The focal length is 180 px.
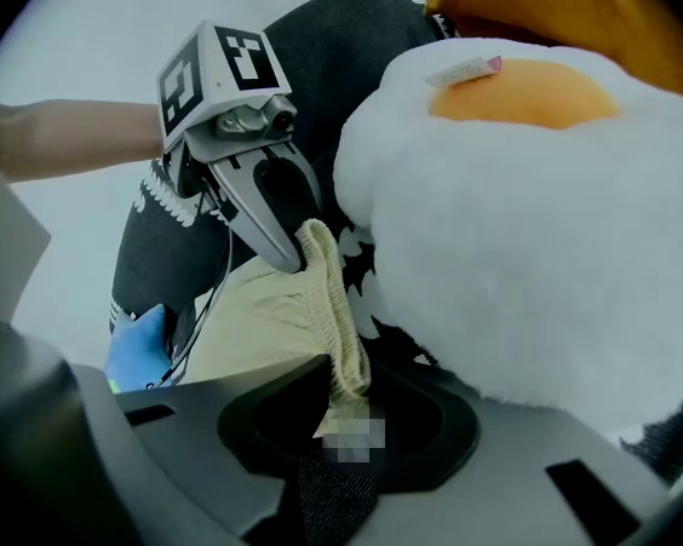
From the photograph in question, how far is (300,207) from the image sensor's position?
0.171 metres

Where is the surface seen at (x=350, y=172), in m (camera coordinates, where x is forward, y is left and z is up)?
(0.134, -0.007, 0.079)

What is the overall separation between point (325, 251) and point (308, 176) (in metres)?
0.083

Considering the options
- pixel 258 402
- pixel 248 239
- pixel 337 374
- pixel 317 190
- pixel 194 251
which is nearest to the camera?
pixel 258 402

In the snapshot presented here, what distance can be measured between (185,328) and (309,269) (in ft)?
1.621

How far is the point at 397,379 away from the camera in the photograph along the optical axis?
0.236ft

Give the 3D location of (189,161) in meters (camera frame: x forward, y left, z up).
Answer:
(0.090, 0.101, 0.072)

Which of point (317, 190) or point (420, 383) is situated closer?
point (420, 383)

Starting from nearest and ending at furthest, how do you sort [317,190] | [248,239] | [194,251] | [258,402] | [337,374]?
1. [258,402]
2. [337,374]
3. [248,239]
4. [317,190]
5. [194,251]

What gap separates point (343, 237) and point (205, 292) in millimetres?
449

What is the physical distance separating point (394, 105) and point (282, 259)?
0.500ft

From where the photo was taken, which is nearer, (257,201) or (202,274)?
(257,201)

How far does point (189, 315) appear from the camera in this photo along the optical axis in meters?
0.407

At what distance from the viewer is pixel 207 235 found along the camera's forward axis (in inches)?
13.42

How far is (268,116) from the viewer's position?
0.107 meters

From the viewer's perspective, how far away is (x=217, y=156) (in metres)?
0.088

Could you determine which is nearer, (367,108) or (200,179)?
(200,179)

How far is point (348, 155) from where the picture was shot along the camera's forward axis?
0.139 metres

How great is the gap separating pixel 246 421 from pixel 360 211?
13.5 cm

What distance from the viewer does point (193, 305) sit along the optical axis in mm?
415

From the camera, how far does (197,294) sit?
42.5 cm

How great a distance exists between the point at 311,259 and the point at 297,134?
26.8cm

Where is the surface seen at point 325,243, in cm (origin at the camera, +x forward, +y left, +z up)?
(13.3, 1.2, 2.1)
